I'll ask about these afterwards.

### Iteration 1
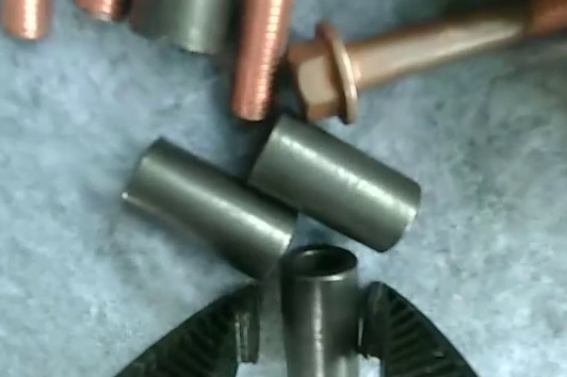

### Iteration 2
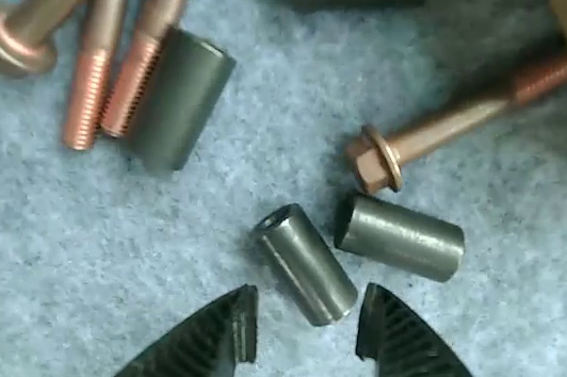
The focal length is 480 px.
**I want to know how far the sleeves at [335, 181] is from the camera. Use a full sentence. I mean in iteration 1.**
The z-distance from the camera to the sleeves at [335, 181] is 9.6 centimetres.

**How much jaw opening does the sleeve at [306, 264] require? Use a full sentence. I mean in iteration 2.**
Side to side, the width of the sleeve at [306, 264] is about 1.8 centimetres.

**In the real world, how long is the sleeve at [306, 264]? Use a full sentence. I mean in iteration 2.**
The object referred to as the sleeve at [306, 264] is roughly 3.8 centimetres long.

